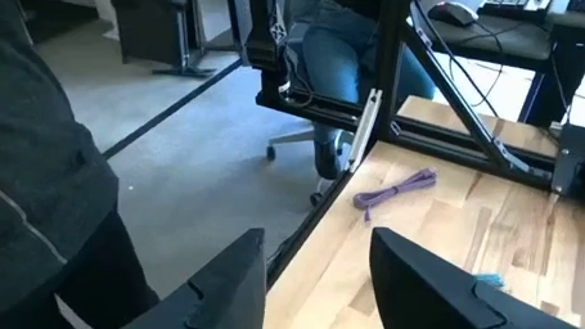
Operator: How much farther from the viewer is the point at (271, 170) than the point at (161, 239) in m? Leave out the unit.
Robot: 0.31
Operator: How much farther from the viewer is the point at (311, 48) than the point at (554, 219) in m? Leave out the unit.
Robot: 0.97
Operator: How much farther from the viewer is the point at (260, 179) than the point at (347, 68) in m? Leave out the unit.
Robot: 0.50
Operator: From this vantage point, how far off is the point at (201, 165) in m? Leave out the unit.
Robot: 2.11
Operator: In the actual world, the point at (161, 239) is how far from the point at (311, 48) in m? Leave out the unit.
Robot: 1.00
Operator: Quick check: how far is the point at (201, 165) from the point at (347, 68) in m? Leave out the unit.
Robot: 0.97
